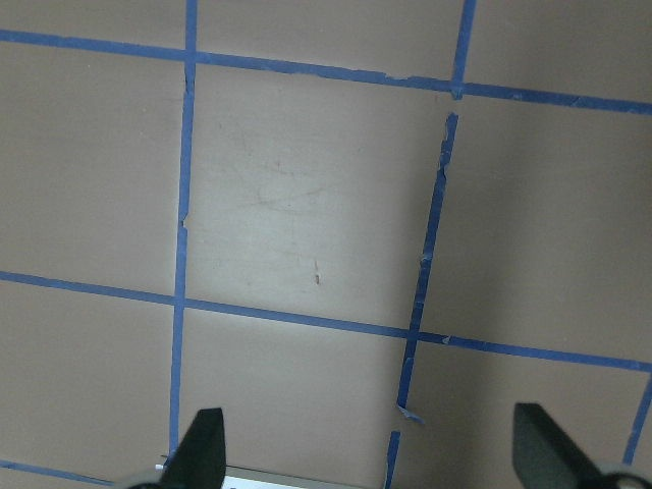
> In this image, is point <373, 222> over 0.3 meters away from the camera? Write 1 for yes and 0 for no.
1
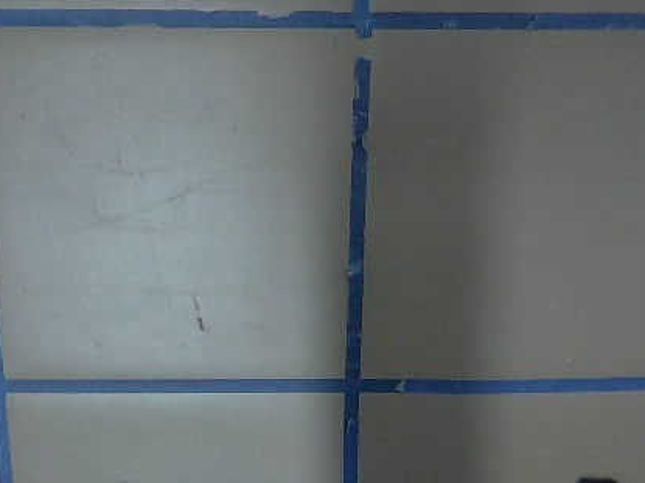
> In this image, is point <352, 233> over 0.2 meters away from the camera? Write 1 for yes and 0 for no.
1
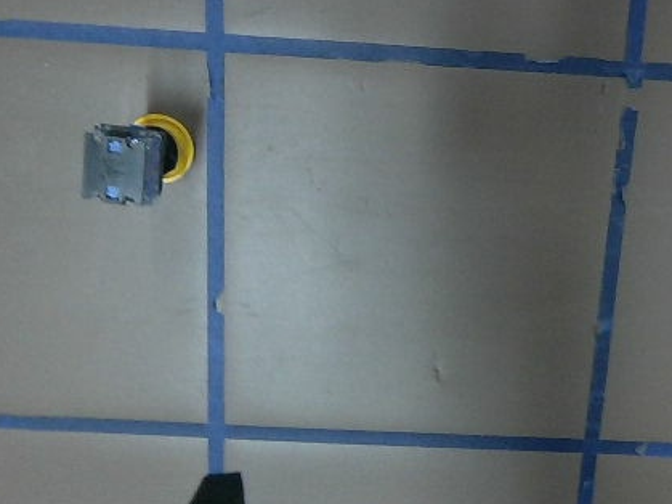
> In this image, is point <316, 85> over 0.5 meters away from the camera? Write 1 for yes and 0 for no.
0
